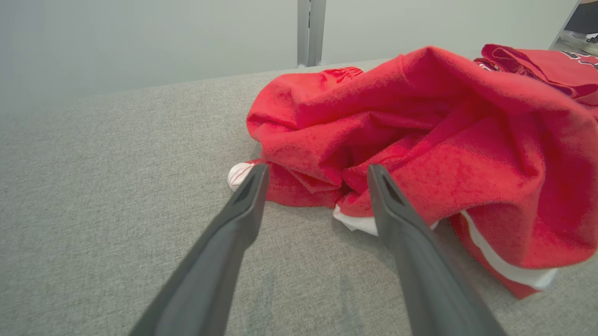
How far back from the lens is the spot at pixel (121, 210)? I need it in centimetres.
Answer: 18.7
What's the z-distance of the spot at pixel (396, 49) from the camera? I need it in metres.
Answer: 0.747
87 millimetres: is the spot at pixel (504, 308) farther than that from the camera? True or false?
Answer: True.
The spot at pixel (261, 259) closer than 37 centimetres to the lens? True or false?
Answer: True.
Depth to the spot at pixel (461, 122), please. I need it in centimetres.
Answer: 12.1
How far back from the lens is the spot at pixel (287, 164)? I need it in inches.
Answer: 6.2
